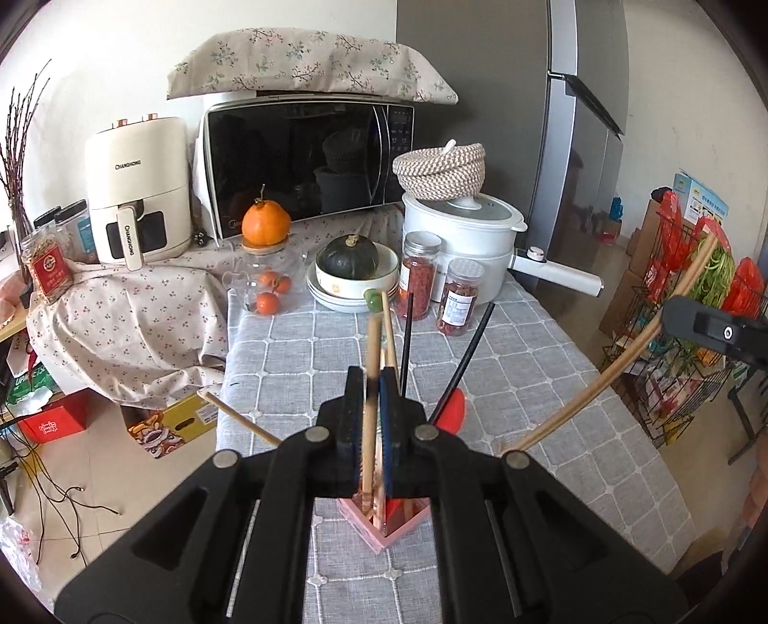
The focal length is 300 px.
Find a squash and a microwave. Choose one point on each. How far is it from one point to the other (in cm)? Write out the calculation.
Squash: at (350, 256), depth ≈ 49.7 cm
Microwave: at (321, 154), depth ≈ 52.1 cm
Difference across the image ≈ 21.9 cm
Depth difference = 52.1 − 49.7 = 2.4 cm
Straight-line distance = √(difference across the image² + depth difference²) = √(21.9² + 2.4²) = 22.0 cm
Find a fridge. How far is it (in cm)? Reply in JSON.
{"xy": [526, 115], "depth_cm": 51.0}
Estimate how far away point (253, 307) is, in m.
0.499
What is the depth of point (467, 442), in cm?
32.1
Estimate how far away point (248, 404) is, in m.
0.351
